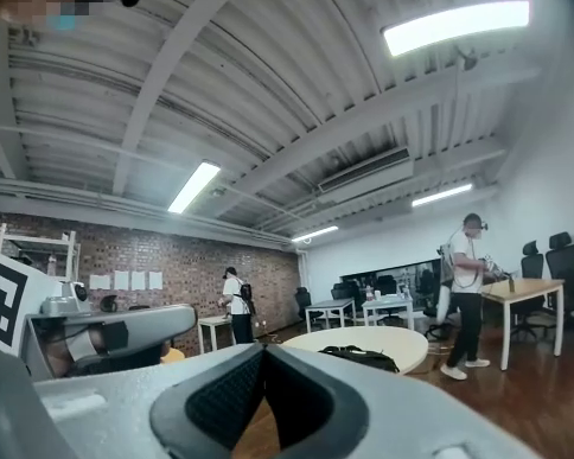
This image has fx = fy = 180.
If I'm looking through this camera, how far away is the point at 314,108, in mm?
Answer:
It's about 1908 millimetres away.
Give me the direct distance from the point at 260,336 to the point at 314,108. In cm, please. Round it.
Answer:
My estimate is 463 centimetres.
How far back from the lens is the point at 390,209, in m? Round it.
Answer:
Estimated at 4.43 metres.
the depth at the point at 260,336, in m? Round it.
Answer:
It's 3.93 metres away.
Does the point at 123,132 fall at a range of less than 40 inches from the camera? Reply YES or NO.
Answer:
NO.
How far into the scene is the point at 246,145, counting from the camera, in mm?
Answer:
The depth is 2283 millimetres.
